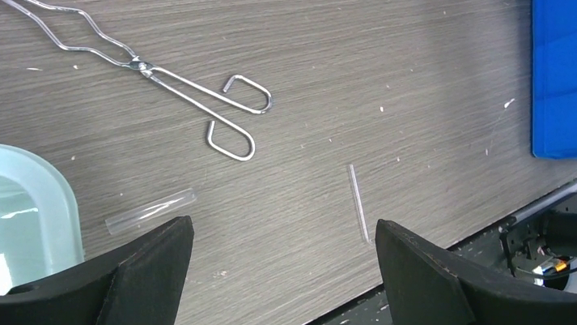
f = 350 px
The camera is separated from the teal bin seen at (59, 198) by 148 mm.
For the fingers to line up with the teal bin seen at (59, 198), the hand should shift 95 mm to the left.
